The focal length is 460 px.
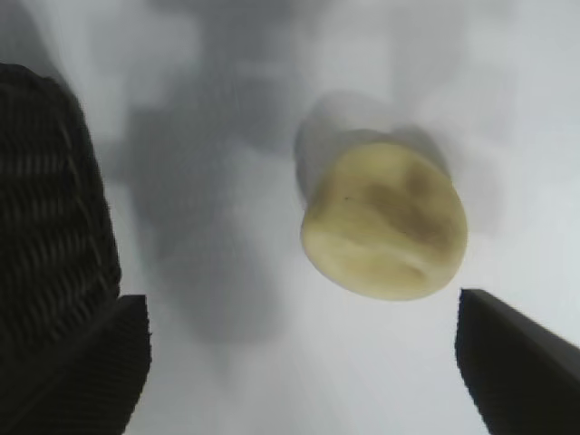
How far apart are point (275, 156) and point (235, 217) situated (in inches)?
1.57

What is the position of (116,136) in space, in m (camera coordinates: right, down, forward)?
(-0.098, -0.040, 0.261)

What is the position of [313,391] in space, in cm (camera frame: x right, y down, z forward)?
(1.1, 9.8, 24.9)

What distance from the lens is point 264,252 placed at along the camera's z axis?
243mm

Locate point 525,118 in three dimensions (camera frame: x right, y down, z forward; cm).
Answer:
(9.7, -3.7, 19.6)

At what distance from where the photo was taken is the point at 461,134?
204 millimetres

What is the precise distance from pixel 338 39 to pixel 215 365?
0.609 feet

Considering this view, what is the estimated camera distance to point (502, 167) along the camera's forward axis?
201 millimetres

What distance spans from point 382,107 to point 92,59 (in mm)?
162

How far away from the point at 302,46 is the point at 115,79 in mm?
107

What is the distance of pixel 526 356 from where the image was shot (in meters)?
0.089

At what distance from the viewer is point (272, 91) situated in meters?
0.229

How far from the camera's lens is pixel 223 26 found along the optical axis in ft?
0.761

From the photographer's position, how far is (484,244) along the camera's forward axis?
0.207 m

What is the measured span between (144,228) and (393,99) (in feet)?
0.502

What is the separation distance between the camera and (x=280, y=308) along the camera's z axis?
0.245 meters

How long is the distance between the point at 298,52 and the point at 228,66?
0.037 meters

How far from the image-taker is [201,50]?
237 mm
